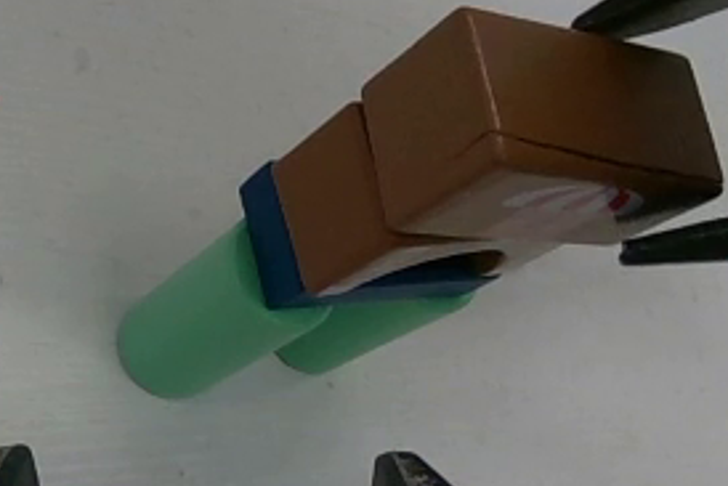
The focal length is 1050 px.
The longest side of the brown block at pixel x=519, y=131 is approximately 6.5 centimeters.
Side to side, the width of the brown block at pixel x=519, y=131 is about 4.2 centimeters.
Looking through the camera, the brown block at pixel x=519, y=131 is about 16.9 centimeters away.
